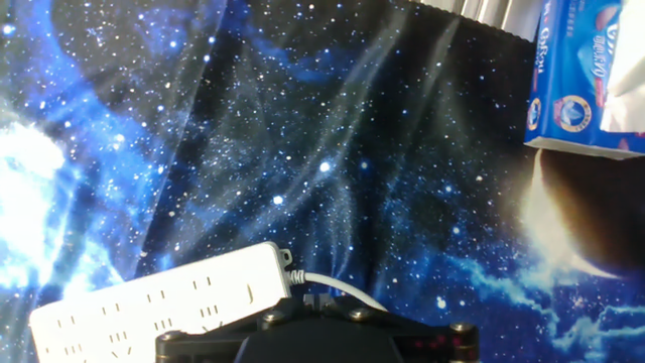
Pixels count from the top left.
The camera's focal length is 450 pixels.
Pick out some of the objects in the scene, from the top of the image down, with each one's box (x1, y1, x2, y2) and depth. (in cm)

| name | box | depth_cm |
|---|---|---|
| blue tissue box | [525, 0, 645, 159] | 38.4 |
| white power strip | [29, 242, 292, 363] | 40.3 |

